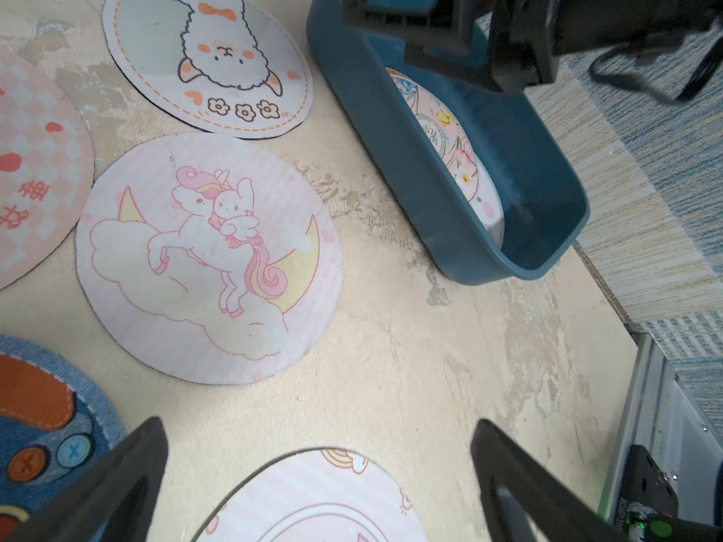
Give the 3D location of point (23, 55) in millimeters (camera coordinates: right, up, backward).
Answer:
(-216, 129, -166)

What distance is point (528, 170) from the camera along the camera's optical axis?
419mm

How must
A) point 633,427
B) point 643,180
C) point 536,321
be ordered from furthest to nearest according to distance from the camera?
point 643,180 > point 633,427 > point 536,321

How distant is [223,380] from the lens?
0.576ft

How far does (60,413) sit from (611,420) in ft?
1.677

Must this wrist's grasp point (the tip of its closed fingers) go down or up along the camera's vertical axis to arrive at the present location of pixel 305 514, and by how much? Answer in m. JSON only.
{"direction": "down", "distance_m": 0.087}

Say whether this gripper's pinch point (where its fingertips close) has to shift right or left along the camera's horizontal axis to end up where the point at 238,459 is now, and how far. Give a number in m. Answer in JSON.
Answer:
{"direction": "left", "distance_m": 0.060}

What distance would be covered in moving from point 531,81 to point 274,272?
0.201m

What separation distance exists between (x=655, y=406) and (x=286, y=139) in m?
0.563

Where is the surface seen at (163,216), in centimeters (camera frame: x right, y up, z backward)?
(-13.1, 3.4, -18.5)

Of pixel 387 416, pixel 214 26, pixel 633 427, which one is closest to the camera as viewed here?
pixel 387 416

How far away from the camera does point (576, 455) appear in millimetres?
335

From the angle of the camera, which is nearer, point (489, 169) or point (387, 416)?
point (387, 416)

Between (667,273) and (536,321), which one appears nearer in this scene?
(536,321)

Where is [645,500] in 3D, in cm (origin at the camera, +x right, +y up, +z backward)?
(28.7, -22.0, -35.3)

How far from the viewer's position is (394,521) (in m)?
0.208

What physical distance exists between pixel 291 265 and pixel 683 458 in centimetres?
56.1

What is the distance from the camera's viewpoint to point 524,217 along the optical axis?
420mm

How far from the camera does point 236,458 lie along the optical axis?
0.169 m

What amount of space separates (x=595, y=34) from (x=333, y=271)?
0.192 meters

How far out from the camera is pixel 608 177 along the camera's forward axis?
478 millimetres

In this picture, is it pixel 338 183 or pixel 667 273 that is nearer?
pixel 338 183

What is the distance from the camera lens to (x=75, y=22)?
190 millimetres

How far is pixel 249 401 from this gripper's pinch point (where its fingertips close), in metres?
0.107

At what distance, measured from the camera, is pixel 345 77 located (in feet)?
0.950

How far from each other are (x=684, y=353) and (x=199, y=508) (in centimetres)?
66.4

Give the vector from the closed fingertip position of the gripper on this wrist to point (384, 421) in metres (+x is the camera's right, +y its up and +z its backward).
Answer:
(0.027, -0.055, -0.133)
